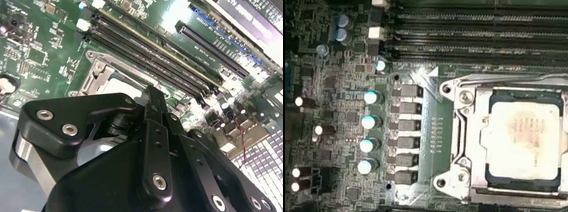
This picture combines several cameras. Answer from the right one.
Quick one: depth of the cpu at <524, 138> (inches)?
7.6 in
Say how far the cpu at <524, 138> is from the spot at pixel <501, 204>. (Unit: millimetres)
42 mm
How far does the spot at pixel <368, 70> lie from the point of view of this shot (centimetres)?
22.4 cm
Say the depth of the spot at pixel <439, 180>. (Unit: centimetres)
21.1 cm
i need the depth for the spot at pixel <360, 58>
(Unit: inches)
8.9 in
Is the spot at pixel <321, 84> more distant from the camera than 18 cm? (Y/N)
Y
